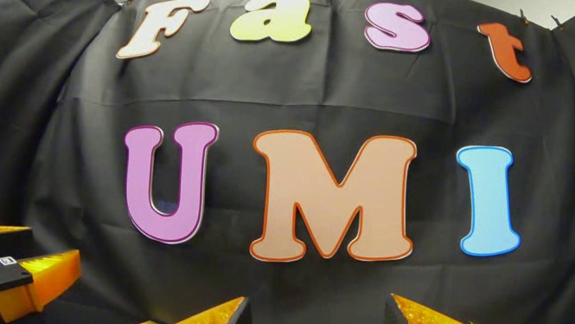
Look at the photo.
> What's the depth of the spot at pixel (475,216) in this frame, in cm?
53.7
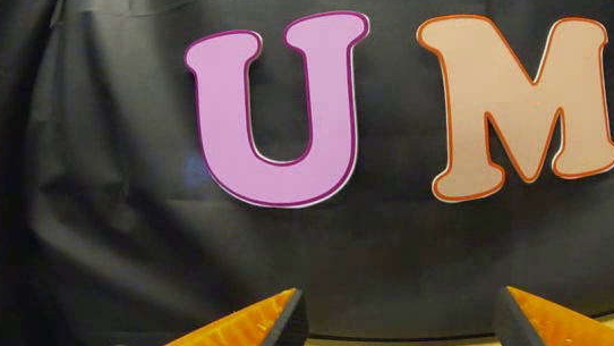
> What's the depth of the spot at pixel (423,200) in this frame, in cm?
50.3
